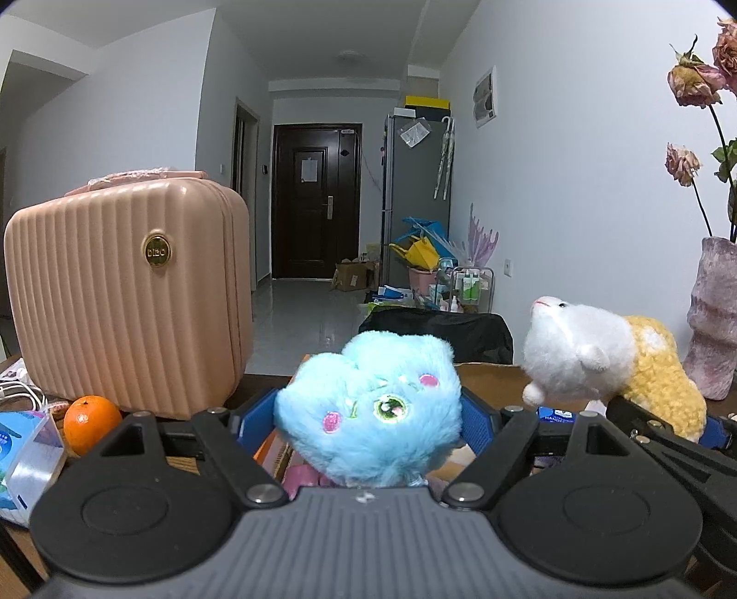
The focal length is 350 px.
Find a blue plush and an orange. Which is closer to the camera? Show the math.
Blue plush: at (369, 410), depth ≈ 12.3 cm
Orange: at (91, 423), depth ≈ 21.5 cm
Compare the depths: 12.3 < 21.5
Answer: blue plush
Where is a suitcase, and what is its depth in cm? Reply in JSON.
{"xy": [129, 304], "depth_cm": 25.3}
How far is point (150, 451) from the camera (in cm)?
7.0
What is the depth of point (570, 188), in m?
1.068
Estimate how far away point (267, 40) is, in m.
2.533
